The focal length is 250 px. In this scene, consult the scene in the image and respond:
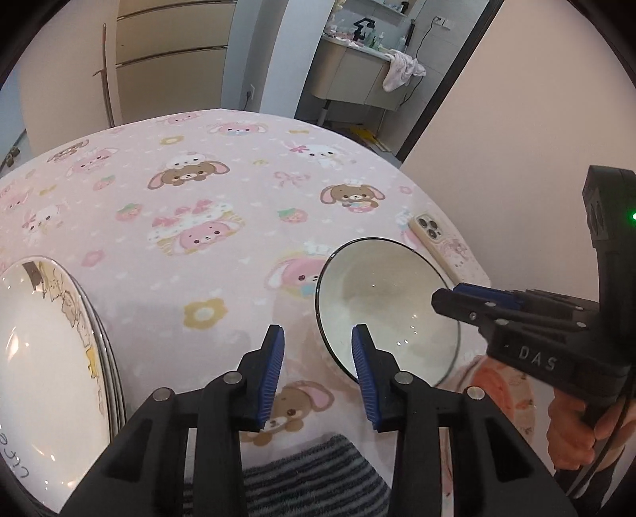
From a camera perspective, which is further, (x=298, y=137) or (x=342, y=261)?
(x=298, y=137)

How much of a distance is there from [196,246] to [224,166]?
0.12 m

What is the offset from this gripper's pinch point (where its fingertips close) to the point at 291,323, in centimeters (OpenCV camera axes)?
(-2.1, 1.0, 6.5)

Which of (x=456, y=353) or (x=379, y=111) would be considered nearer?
(x=456, y=353)

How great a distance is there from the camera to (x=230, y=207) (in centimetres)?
23.7

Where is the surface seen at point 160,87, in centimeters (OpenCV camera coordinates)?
(-70.9, -81.6, 69.7)

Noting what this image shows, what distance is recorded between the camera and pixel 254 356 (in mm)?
87

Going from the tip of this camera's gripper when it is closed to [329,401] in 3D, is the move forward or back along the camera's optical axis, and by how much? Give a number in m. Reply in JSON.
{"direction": "forward", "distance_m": 0.039}

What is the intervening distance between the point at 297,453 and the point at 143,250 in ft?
0.70

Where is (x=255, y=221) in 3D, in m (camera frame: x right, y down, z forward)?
(-0.062, -0.047, 0.238)

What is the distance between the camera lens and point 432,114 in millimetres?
1466

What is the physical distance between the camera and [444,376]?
0.453 feet

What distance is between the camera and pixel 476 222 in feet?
1.36

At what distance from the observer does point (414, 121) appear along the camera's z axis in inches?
63.88

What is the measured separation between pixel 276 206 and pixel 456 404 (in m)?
0.24

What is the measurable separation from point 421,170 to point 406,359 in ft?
1.57

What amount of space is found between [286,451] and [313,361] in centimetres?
7.6

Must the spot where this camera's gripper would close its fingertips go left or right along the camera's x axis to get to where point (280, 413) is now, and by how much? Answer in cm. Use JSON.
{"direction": "left", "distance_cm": 2.7}

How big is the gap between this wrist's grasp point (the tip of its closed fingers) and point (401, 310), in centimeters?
8.8

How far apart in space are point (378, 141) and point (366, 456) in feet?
7.67

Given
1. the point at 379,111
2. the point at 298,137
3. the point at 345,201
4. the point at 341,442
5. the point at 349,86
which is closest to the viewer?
the point at 341,442

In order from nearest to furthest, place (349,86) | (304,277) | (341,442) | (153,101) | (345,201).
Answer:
(341,442)
(304,277)
(345,201)
(153,101)
(349,86)

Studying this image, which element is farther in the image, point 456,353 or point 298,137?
point 298,137

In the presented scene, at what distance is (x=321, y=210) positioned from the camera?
0.889 feet

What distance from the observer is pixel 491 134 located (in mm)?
320

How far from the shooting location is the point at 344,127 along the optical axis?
198.6 centimetres

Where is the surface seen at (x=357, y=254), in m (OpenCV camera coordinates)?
(0.029, -0.010, 0.177)
